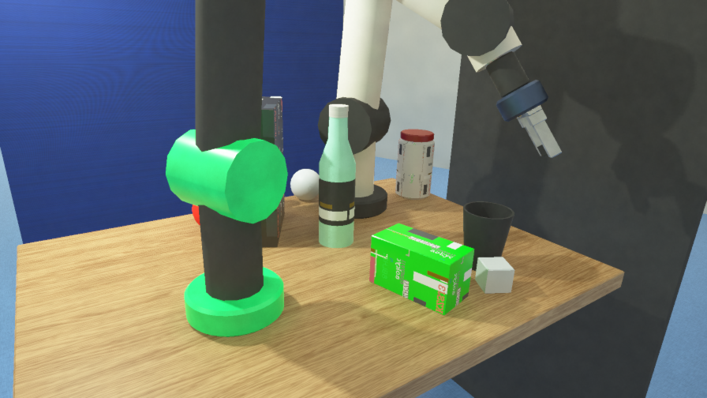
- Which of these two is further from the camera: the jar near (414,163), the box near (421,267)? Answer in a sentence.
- From the camera's viewpoint, the farther of the jar near (414,163) and the box near (421,267) is the jar.
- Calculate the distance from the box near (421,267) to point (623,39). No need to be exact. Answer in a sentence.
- Between the box near (421,267) and point (623,39), the distance is 63cm.
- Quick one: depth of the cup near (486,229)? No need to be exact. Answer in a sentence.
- From where the picture was taken, the cup near (486,229) is about 65cm away.
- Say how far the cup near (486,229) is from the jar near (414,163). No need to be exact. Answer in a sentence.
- The actual distance between the cup near (486,229) and the jar near (414,163) is close to 33cm.
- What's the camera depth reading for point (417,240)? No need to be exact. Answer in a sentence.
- The picture puts point (417,240) at a depth of 61cm.
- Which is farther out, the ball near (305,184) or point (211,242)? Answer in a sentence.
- Looking at the ball near (305,184) and point (211,242), the one further back is the ball near (305,184).
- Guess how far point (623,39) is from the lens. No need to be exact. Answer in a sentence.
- The estimated depth of point (623,39) from the camera is 85cm.
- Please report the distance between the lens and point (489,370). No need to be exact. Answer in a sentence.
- The camera sees point (489,370) at a depth of 128cm.
